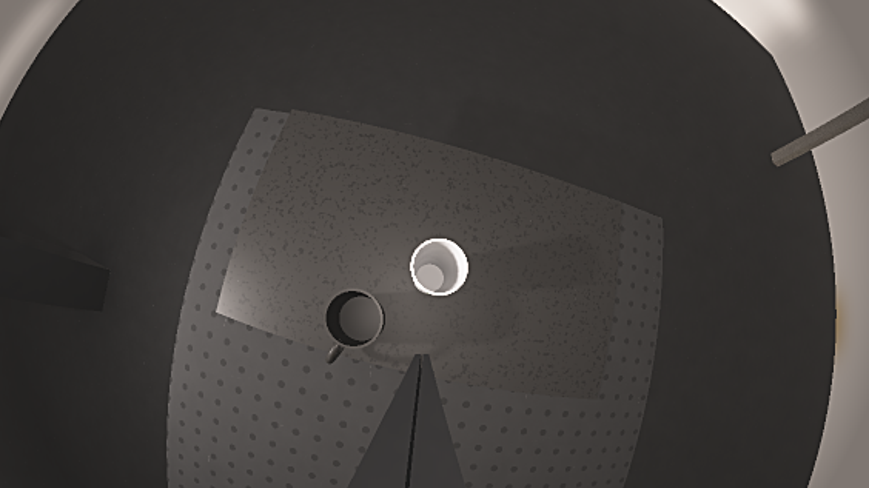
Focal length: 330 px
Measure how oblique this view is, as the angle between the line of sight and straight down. Around 15°
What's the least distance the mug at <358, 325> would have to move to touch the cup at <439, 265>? Around 5.1 cm
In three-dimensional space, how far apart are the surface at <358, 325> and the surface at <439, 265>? Around 15.2 cm
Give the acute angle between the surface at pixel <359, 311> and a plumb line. Around 90°
